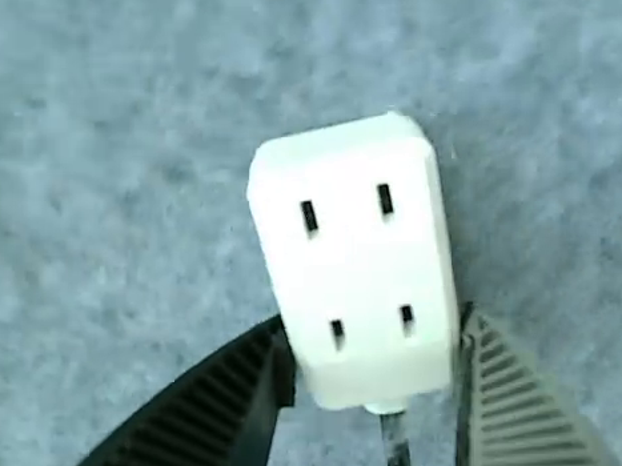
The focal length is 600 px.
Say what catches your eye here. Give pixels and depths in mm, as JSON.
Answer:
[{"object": "white socket block", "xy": [349, 244], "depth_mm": 99}]

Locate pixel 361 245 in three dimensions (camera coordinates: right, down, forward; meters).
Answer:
(0.008, 0.002, 0.099)

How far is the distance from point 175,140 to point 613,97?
7.7 centimetres

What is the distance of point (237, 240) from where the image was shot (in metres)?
0.12

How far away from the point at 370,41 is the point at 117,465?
7.4 centimetres

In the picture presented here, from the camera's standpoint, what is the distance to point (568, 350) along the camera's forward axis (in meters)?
0.13

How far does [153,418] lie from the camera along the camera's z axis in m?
0.09

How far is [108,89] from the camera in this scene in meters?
0.10

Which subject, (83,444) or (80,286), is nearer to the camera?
(80,286)

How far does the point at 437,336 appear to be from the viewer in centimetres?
10.7

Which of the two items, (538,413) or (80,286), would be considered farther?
(80,286)

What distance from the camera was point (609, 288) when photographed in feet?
0.41

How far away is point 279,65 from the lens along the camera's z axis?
0.327 ft

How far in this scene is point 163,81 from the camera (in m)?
0.10

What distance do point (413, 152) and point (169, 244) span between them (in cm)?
5.0

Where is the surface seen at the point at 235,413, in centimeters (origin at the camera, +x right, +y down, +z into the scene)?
(-1.2, 2.9, 9.8)

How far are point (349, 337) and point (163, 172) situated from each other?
0.04 m

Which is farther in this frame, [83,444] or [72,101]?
[83,444]
